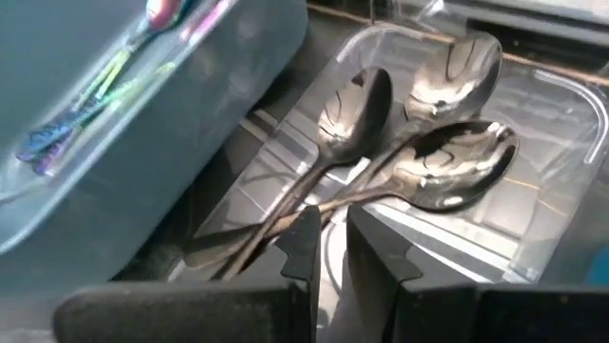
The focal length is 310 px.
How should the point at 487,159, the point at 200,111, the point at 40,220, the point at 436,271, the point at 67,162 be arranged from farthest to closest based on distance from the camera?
the point at 67,162 > the point at 200,111 > the point at 487,159 > the point at 40,220 > the point at 436,271

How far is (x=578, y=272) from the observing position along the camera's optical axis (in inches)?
4.99

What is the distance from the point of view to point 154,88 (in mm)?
125

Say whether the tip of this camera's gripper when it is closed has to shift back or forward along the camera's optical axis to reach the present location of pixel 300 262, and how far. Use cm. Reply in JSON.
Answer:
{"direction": "back", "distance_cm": 4.3}

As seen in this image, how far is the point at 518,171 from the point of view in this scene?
0.15 meters

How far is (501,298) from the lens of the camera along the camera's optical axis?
1.37 inches

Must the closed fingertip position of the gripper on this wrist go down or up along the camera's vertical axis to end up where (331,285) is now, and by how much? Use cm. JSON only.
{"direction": "down", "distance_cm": 3.6}

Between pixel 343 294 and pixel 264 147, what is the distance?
0.10 meters

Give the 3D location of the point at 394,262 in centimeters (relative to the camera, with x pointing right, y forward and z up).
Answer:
(1.9, 6.6, -1.9)

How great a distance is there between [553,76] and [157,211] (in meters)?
0.22

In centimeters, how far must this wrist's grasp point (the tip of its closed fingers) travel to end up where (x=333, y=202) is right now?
5.4

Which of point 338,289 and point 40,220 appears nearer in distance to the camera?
point 40,220

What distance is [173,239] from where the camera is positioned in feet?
0.59

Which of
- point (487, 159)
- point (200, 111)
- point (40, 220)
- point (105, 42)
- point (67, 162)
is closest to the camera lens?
point (40, 220)

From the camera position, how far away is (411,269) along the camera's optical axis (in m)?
0.06

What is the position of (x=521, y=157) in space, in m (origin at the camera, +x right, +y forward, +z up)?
(0.107, 0.150, 0.008)

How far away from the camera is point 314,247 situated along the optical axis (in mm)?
74

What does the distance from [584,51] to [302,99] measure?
151mm

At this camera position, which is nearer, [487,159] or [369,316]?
[369,316]

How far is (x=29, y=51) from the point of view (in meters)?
0.23

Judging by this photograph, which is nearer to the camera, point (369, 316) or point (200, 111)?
point (369, 316)

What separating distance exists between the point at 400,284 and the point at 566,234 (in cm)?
12.1

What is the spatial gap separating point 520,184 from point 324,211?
0.312 feet

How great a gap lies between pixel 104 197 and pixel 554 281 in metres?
0.19

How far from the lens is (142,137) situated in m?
0.13

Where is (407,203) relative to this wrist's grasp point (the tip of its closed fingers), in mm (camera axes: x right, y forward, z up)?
(41, 45, 3)

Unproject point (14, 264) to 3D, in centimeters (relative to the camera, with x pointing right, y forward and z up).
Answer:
(-10.4, 11.0, -3.3)
